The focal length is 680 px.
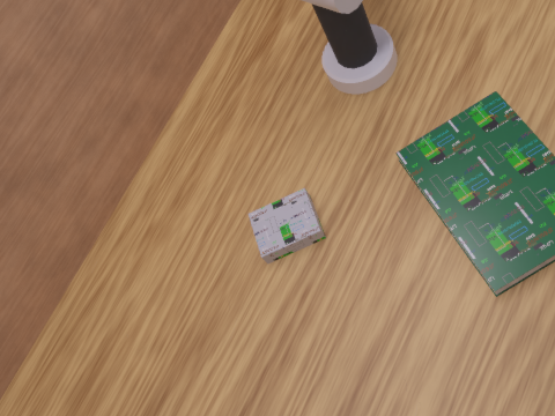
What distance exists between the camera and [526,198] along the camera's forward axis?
781mm

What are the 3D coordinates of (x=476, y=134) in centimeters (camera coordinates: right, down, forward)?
(25.1, -9.2, 83.8)

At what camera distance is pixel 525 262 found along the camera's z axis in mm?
750

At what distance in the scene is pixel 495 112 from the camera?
84.2cm

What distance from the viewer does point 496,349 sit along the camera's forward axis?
74.3 cm

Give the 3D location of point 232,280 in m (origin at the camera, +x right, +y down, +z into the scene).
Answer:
(-0.058, 0.095, 0.898)

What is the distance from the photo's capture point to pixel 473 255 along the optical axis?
2.542ft

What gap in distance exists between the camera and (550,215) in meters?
0.762

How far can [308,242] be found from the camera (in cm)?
86.9

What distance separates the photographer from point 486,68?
0.898 meters

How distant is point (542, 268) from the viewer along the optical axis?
760mm

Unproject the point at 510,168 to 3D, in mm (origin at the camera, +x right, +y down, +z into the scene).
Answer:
(281, -48, 804)
